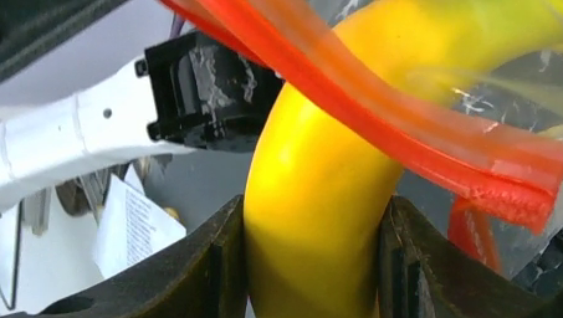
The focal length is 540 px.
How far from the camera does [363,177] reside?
0.115 meters

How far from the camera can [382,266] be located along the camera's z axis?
0.128m

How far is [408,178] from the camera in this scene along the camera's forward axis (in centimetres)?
39.4

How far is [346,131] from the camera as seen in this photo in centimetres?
11.2

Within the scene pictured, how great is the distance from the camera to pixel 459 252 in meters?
0.097

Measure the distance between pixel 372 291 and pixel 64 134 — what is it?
0.318 m

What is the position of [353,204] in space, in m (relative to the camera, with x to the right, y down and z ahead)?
(0.016, 0.010, 0.117)

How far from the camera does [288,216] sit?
11.8 centimetres

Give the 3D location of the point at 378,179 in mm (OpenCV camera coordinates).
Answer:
(21, 4, 117)

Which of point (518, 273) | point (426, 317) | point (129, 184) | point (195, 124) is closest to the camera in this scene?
point (426, 317)

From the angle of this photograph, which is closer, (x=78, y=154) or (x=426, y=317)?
(x=426, y=317)

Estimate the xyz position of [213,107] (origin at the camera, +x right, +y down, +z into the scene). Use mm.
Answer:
(-42, -33, 351)

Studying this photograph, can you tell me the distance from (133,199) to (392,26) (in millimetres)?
763

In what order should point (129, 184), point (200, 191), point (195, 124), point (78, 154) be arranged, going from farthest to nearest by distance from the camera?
point (129, 184), point (200, 191), point (78, 154), point (195, 124)

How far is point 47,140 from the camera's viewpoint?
1.304 ft

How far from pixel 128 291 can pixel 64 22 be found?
2.68 inches

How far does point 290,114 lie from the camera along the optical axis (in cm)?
11.7

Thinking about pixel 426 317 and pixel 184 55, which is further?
pixel 184 55

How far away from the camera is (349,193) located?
11.6 cm

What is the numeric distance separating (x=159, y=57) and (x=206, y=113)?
2.05 inches

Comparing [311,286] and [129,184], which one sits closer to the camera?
[311,286]

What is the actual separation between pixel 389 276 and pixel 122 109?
30.0 cm

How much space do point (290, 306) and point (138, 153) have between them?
0.293 meters
